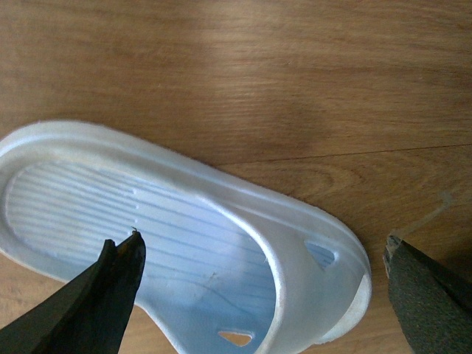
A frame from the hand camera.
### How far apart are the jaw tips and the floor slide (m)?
0.061

